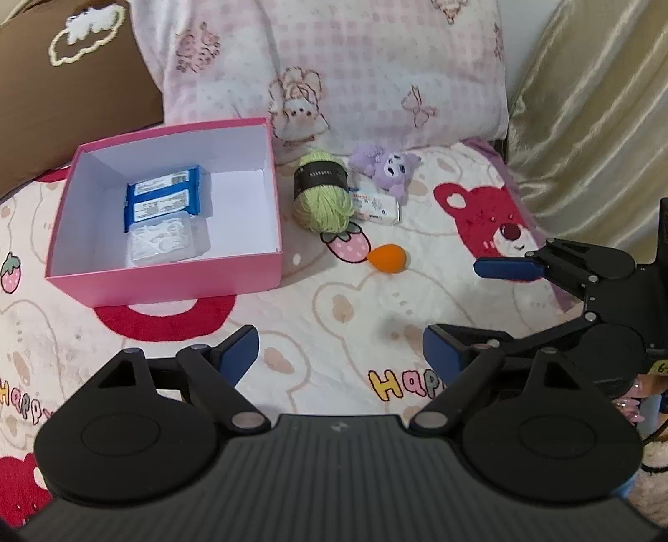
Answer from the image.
Input: What's the distance to the point at [302, 325] from the camera position?
(A) 377 mm
(B) 3261 mm
(C) 774 mm
(D) 1588 mm
Output: A
Input: If I'm looking through this camera, how far away is the point at [211, 128]?
(A) 114 mm
(B) 362 mm
(C) 645 mm
(D) 203 mm
Output: B
Input: Is the point at [421, 180] at a shallower depth than the point at [416, 332]?
(A) Yes
(B) No
Output: B
Input: Range to the point at [336, 410]?
(A) 200 mm
(B) 71 mm
(C) 336 mm
(D) 119 mm
Output: C
